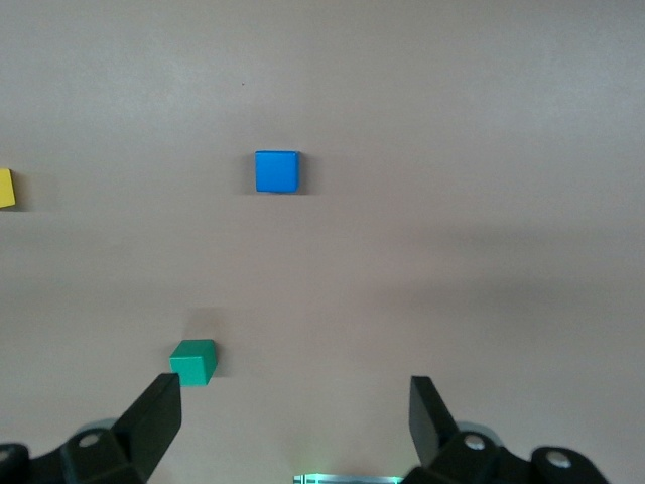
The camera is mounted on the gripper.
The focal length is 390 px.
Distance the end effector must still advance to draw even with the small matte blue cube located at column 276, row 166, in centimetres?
33.2 cm

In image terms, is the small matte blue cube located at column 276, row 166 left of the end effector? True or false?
true

